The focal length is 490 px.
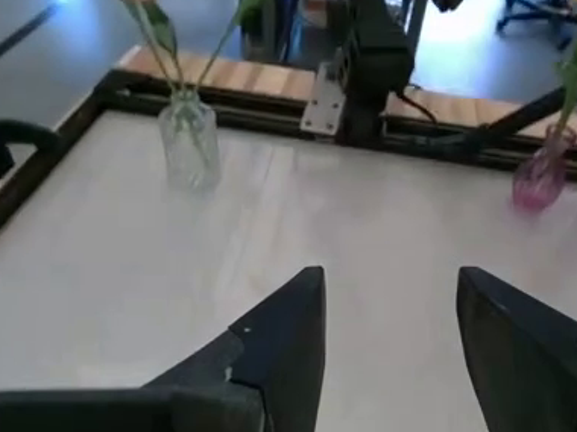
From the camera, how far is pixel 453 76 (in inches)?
96.76

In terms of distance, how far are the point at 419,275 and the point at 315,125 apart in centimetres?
26.6

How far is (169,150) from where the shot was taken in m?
0.584

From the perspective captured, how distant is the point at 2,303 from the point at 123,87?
358 millimetres

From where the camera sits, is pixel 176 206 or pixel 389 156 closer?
pixel 176 206

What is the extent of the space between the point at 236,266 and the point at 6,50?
244.5cm

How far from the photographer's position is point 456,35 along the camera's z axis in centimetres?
280.2

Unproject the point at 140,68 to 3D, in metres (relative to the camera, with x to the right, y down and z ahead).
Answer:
(-0.222, -0.225, 0.777)

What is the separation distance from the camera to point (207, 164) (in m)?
0.597

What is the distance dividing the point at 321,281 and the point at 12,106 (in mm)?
2381

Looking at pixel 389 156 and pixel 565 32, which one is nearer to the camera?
pixel 389 156

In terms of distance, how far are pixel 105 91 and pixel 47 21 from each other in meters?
2.323

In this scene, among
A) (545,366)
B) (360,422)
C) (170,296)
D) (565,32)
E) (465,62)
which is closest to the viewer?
(545,366)

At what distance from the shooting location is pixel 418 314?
48.4 centimetres

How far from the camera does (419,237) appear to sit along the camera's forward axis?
557 millimetres

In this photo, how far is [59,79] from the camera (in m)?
2.292

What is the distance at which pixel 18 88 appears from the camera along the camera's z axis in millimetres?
2234

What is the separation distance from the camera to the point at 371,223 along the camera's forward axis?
0.572 metres

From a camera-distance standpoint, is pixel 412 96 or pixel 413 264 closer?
pixel 413 264

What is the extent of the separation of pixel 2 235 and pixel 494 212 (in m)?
0.555

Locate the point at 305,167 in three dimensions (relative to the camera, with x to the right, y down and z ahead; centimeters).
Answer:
(2.5, -6.3, 64.0)

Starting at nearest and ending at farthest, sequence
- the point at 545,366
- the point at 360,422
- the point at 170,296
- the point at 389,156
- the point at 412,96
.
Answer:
1. the point at 545,366
2. the point at 360,422
3. the point at 170,296
4. the point at 389,156
5. the point at 412,96

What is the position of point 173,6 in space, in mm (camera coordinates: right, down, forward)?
(-635, -1182, 2836)
